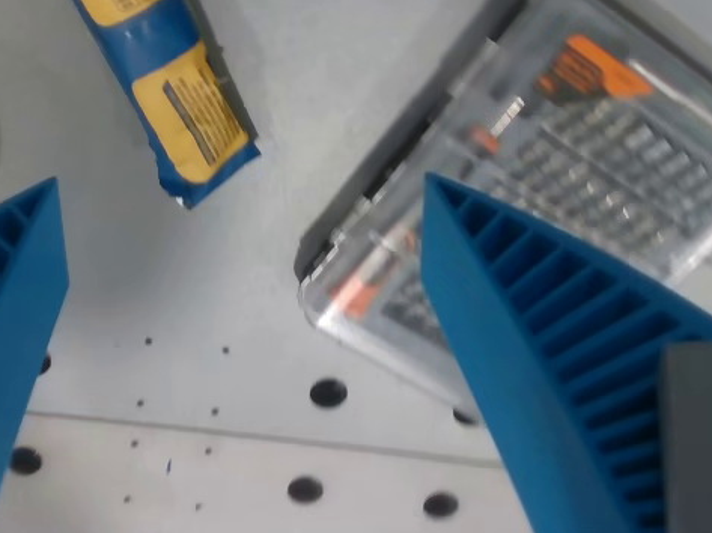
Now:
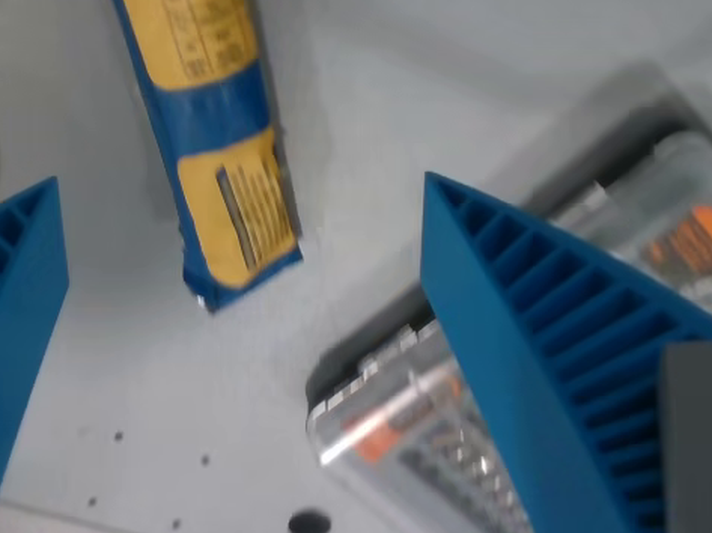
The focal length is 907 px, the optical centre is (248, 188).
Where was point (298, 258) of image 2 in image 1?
[256, 154]
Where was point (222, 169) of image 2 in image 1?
[166, 83]
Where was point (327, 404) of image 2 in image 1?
[311, 276]
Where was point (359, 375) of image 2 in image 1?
[332, 247]
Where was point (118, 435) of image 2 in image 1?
[148, 341]
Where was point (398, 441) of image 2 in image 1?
[376, 296]
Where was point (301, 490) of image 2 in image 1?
[313, 364]
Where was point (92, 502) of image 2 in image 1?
[140, 403]
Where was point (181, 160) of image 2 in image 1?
[134, 82]
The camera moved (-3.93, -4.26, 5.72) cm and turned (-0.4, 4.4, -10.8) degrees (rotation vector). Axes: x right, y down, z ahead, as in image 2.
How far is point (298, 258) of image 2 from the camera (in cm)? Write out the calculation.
Same point in image 1: (256, 154)
Lens distortion: small
Corrected for the turn = (256, 154) rotated by (0.4, -4.4, 10.8) degrees = (194, 143)
Disparity in y = 143 − 258 = -115 px
Pixels from centre = 143 − 188 = -45 px
Depth = (focal length × move down − pixels from centre × move ahead) ÷ disparity = (907 × (-4.26) − (-45) × 5.72) ÷ (-115) = (-3863.82 − (-257.4)) ÷ (-115) = -3606.42 ÷ (-115) = 31.4 cm
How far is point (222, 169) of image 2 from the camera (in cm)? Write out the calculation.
Same point in image 1: (166, 83)
Lens distortion: small
Corrected for the turn = (166, 83) rotated by (0.4, -4.4, 10.8) degrees = (118, 55)
Disparity in y = 55 − 169 = -114 px
Pixels from centre = 55 − 188 = -133 px
Depth = (focal length × move down − pixels from centre × move ahead) ÷ disparity = (907 × (-4.26) − (-133) × 5.72) ÷ (-114) = (-3863.82 − (-760.76)) ÷ (-114) = -3103.06 ÷ (-114) = 27.2 cm
